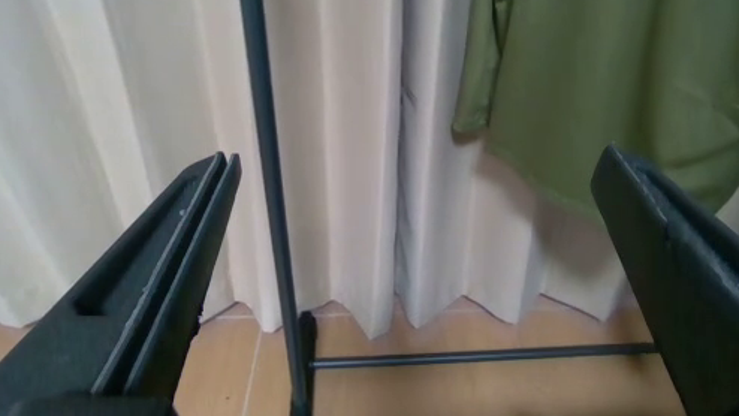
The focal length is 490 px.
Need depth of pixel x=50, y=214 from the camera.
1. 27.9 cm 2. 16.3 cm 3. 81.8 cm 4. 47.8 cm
3. 81.8 cm

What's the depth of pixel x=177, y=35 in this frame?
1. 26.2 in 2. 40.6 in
1. 26.2 in

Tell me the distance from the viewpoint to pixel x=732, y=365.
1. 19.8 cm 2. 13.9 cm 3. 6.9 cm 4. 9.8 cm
4. 9.8 cm

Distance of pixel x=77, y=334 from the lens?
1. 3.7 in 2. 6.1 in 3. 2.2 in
1. 3.7 in

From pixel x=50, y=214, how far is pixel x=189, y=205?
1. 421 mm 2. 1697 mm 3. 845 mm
3. 845 mm

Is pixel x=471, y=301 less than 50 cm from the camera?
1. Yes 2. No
2. No

